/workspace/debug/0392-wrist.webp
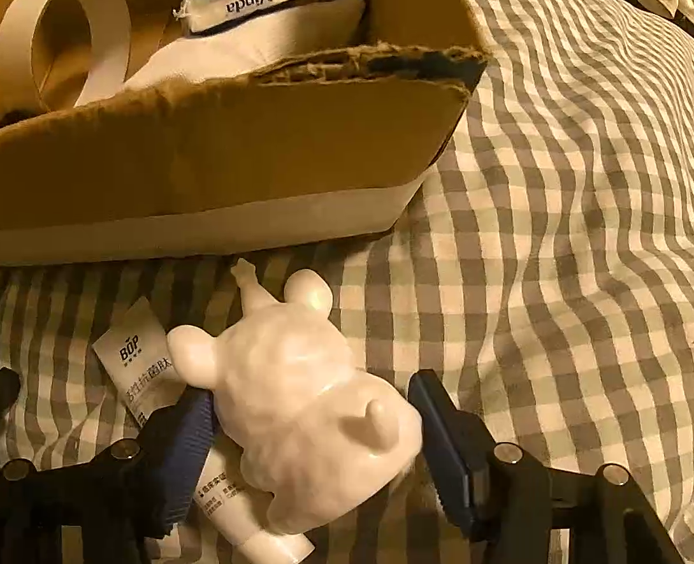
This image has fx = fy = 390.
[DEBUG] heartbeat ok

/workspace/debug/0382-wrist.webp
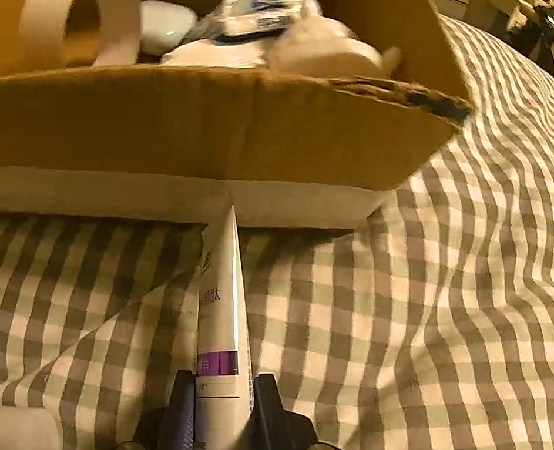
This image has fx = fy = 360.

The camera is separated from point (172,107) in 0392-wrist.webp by 59 mm.
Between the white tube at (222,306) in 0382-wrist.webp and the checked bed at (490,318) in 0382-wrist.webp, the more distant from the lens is the checked bed.
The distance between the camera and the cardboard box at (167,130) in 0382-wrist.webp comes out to 91 mm.
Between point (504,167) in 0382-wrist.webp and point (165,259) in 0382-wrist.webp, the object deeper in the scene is point (504,167) in 0382-wrist.webp.
